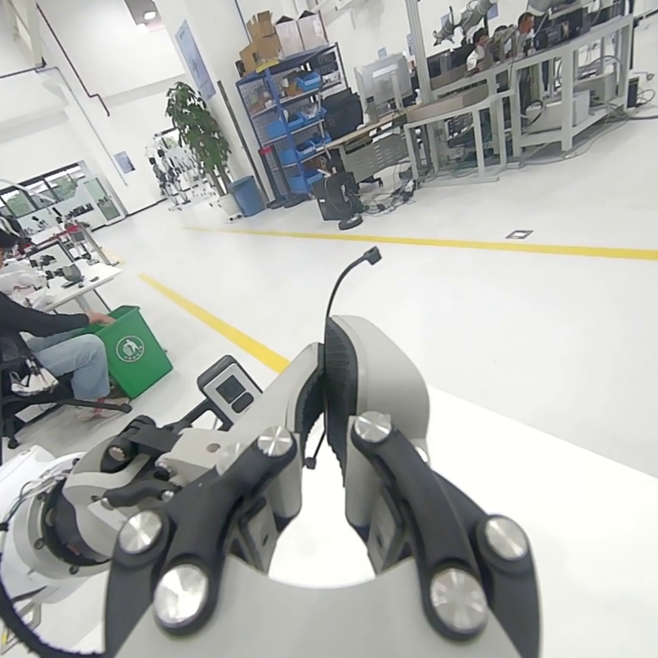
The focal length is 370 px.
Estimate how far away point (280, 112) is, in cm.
450.0
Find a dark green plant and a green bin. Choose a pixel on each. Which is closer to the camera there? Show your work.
Dark green plant: pixel (188, 111), depth ≈ 483.0 cm
Green bin: pixel (137, 359), depth ≈ 218.6 cm
Comparison: 218.6 < 483.0
Answer: green bin
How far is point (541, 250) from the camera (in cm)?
204.7
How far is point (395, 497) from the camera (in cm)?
7.5
